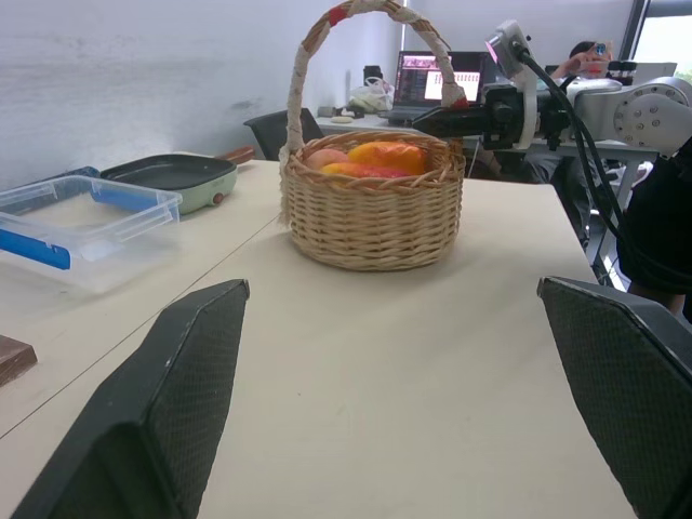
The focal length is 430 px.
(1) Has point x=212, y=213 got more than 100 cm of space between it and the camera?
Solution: nope
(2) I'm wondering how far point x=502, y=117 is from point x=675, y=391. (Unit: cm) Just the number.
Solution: 36.6
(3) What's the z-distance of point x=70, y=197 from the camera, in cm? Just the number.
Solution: 62.5
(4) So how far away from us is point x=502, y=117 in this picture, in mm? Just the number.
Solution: 382
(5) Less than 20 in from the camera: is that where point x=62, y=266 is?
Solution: yep
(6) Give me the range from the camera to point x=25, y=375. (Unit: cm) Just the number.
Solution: 30.0
